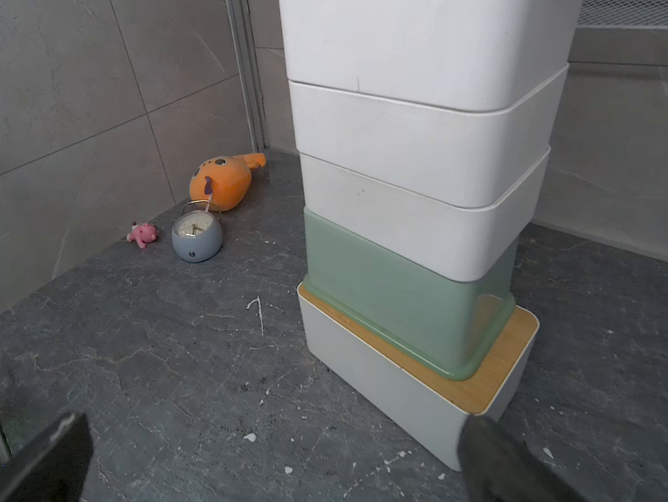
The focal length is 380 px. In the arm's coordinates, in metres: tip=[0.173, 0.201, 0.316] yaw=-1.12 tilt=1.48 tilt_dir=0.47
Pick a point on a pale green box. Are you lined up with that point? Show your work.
Pale green box: pixel (398, 308)
Where the gripper would land if it went straight down: below the picture
Offset right in the picture ≈ 0.080 m
Offset up in the picture ≈ 0.193 m
Picture right, in the arm's axes = (cos(yaw), sin(yaw)) = (cos(-1.12), sin(-1.12)) = (0.436, -0.900)
Picture up, in the arm's axes = (-sin(yaw), cos(yaw)) = (0.900, 0.436)
Move = offset right * picture right + offset up * picture up = 0.080 * (0.436, -0.900) + 0.193 * (0.900, 0.436) = (0.209, 0.012) m
Goal = tip + move = (0.173, 0.201) + (0.209, 0.012) = (0.382, 0.213) m
Distance to move = sqrt(0.209^2 + 0.012^2) = 0.209 m
Lined up (within 0.02 m)? 0.209 >= 0.02, so no
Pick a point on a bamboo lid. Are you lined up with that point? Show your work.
Bamboo lid: pixel (499, 368)
Where the gripper would land if it went straight down: below the picture
Offset right in the picture ≈ 0.159 m
Offset up in the picture ≈ 0.162 m
Picture right, in the arm's axes = (cos(yaw), sin(yaw)) = (cos(-1.12), sin(-1.12)) = (0.436, -0.900)
Picture up, in the arm's axes = (-sin(yaw), cos(yaw)) = (0.900, 0.436)
Move = offset right * picture right + offset up * picture up = 0.159 * (0.436, -0.900) + 0.162 * (0.900, 0.436) = (0.215, -0.072) m
Goal = tip + move = (0.173, 0.201) + (0.215, -0.072) = (0.388, 0.129) m
Distance to move = sqrt(0.215^2 + (-0.072)^2) = 0.227 m
Lined up (within 0.02 m)? 0.227 >= 0.02, so no
